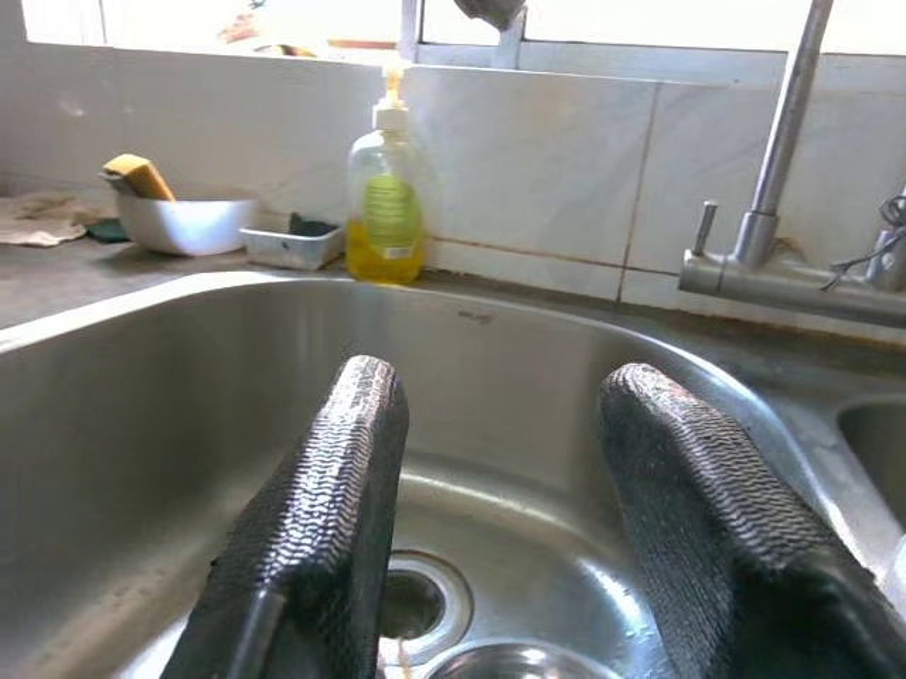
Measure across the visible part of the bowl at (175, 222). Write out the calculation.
Real size ~ 11.7 cm
Edges: (122, 222), (254, 222)
Size in pixels = 254 - 122 = 132 px
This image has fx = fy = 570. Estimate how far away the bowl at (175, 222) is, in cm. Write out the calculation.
Distance from the camera = focal length * real size / size in pixels = 570 * 11.7 / 132 = 50.5 cm
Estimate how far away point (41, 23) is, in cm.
66.2
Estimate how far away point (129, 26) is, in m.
0.749
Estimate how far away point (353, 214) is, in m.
0.509
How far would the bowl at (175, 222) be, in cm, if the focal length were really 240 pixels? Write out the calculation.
Distance from the camera = focal length * real size / size in pixels = 240 * 11.7 / 132 = 21.3 cm
